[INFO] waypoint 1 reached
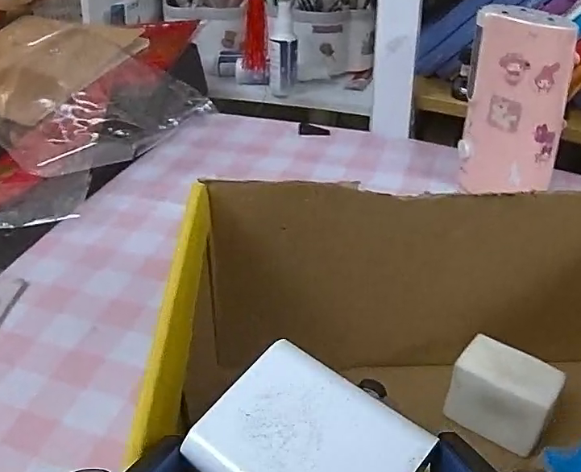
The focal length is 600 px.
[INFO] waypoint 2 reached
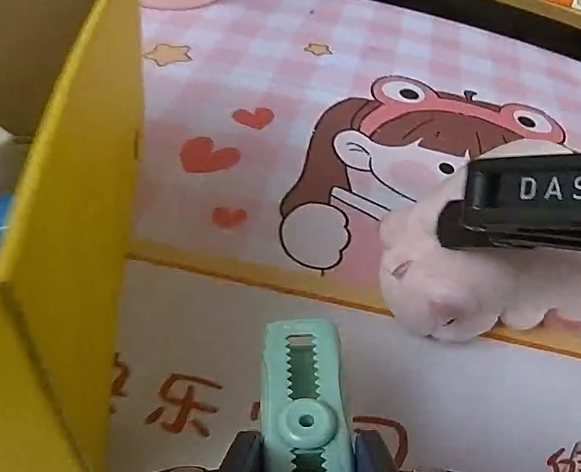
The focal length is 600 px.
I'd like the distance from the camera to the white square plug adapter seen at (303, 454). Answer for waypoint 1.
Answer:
13.4 centimetres.
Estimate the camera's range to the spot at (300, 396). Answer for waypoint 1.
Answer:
14.5 centimetres.
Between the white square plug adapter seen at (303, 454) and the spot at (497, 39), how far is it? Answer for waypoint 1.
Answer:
41.8 centimetres.
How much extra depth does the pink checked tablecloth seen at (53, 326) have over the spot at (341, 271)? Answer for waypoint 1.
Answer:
7.1 centimetres.
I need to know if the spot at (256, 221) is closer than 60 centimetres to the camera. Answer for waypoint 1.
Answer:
Yes.
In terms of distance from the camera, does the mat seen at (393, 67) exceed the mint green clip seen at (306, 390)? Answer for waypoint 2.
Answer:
Yes.
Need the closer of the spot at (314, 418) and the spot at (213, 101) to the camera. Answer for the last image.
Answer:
The spot at (314, 418).
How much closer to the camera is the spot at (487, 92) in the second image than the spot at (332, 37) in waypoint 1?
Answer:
31.8 centimetres.
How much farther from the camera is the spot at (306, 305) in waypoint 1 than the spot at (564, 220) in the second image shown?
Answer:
16.7 centimetres.
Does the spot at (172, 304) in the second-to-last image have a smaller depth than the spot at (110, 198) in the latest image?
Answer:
Yes.
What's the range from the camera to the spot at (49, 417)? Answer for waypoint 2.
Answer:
14.3 centimetres.
